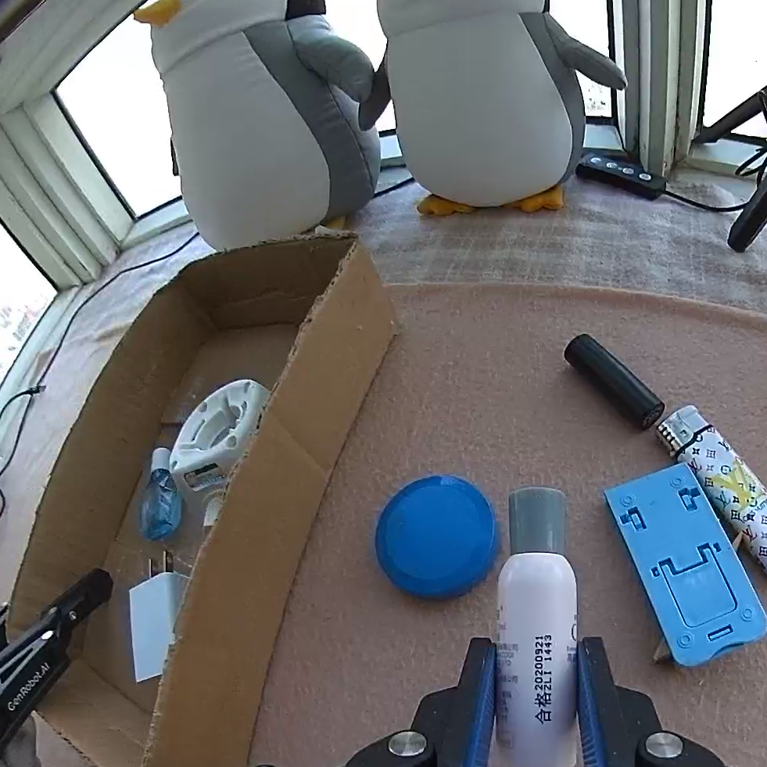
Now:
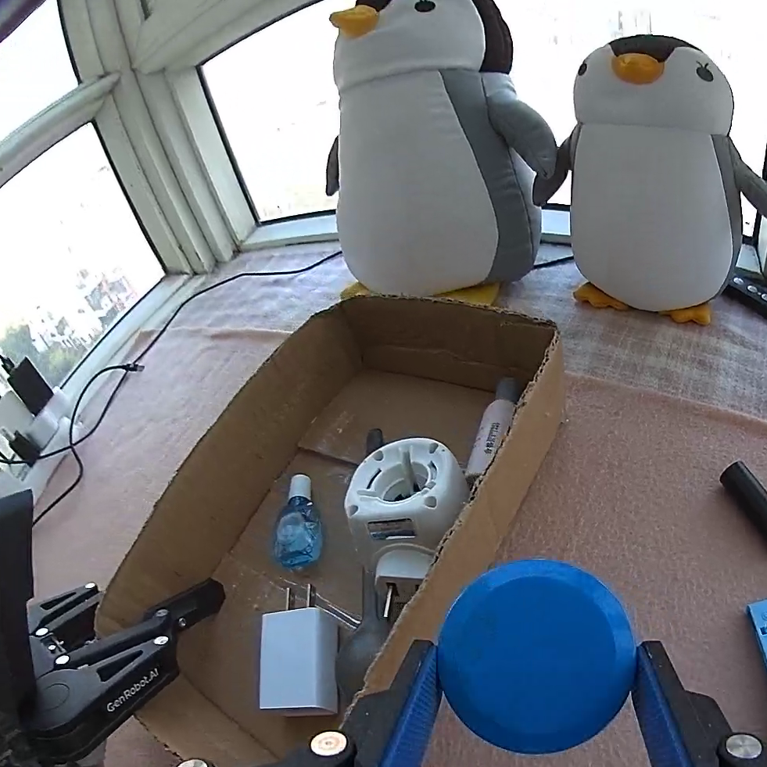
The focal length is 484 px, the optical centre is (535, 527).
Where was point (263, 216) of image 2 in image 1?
[138, 211]
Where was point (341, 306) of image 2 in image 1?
[179, 276]
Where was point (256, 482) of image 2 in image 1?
[127, 466]
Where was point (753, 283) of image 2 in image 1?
[614, 160]
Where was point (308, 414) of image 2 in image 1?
[166, 389]
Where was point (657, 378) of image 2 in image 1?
[500, 269]
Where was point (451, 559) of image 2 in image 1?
[244, 494]
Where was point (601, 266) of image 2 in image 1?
[437, 173]
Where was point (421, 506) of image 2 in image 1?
[224, 447]
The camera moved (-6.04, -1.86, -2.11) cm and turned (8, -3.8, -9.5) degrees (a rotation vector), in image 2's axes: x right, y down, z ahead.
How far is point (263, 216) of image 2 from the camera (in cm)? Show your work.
Match in image 1: (138, 211)
Lens distortion: too large to triangulate
Depth ≈ 49.6 cm
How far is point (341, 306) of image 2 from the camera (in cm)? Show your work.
Match in image 1: (179, 276)
Lens distortion: too large to triangulate
Depth ≈ 27.6 cm
